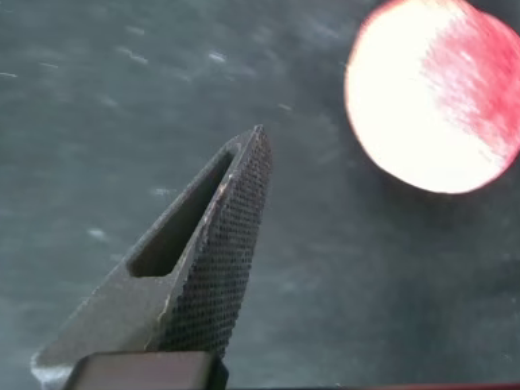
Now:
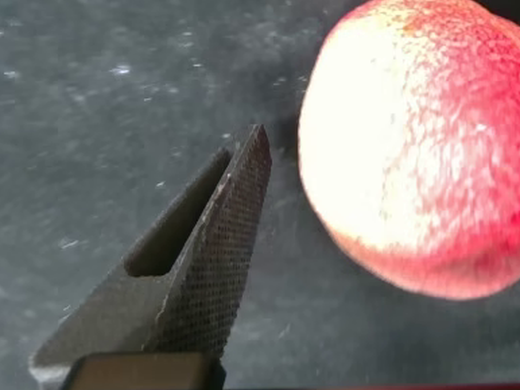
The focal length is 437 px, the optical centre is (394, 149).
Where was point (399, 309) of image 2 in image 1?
[409, 258]
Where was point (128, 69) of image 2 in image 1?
[222, 57]
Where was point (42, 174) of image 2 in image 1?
[148, 137]
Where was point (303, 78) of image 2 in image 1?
[343, 63]
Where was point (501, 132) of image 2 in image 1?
[476, 64]
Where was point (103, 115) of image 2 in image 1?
[200, 91]
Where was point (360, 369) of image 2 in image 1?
[376, 318]
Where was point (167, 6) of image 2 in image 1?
[255, 12]
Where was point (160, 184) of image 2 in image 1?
hidden
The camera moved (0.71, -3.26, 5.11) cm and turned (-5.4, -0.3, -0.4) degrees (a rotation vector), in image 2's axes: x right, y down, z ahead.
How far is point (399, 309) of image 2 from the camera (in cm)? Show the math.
Same point in image 1: (409, 258)
Lens distortion: small
Corrected for the turn = (409, 258) rotated by (5.4, 0.3, 0.4) degrees = (410, 215)
Shift in y = 215 - 309 = -94 px
Pixels from centre = 215 - 149 = 66 px
Depth = (focal length * move down - pixels from centre * move ahead) / shift = (437 * (-3.26) - 66 * 5.11) / (-94) = (-1424.62 - 337.26) / (-94) = -1761.88 / (-94) = 18.7 cm
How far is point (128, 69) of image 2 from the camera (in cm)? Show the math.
Same point in image 1: (222, 57)
Lens distortion: small
Corrected for the turn = (222, 57) rotated by (5.4, 0.3, 0.4) degrees = (221, 12)
Shift in x = 221 - 128 = 93 px
Pixels from centre = 221 - 394 = -173 px
Depth = (focal length * move right - pixels from centre * move ahead) / shift = (437 * 0.71 - (-173) * 5.11) / 93 = (310.27 - (-884.03)) / 93 = 1194.3 / 93 = 12.8 cm
